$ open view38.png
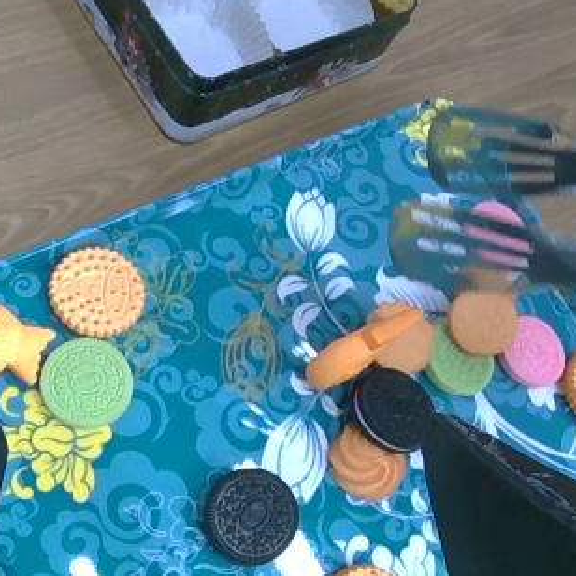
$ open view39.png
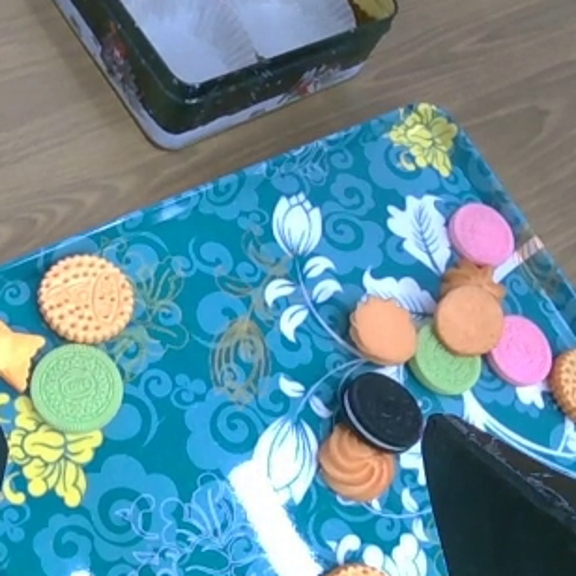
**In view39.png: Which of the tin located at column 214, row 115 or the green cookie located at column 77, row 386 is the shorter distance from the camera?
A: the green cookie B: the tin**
A: the green cookie

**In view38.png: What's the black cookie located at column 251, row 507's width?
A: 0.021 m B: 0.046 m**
B: 0.046 m

